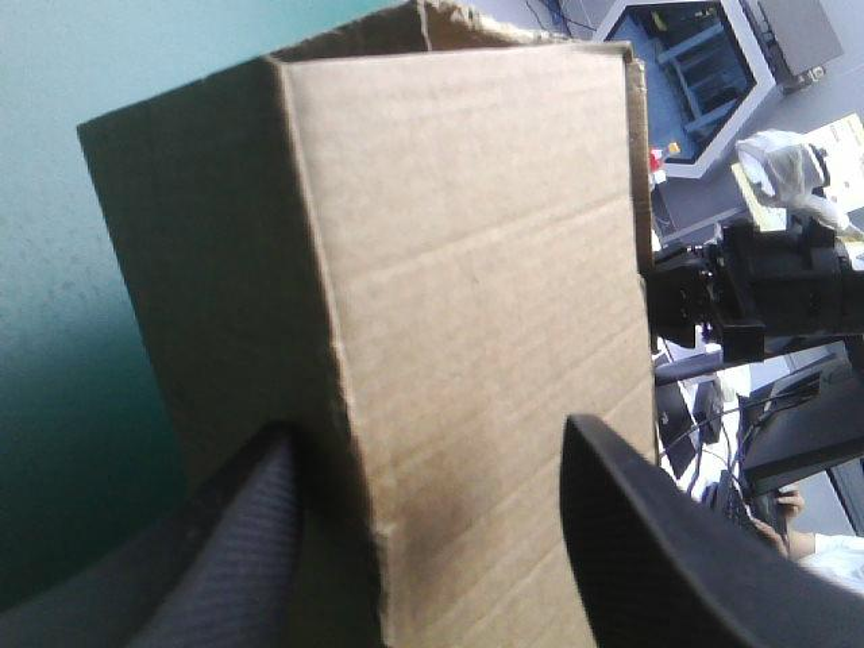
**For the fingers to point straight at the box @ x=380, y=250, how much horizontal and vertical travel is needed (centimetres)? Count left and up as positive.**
[0.9, 4.0]

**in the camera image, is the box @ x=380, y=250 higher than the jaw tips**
yes

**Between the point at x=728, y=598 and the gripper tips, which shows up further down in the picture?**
the point at x=728, y=598

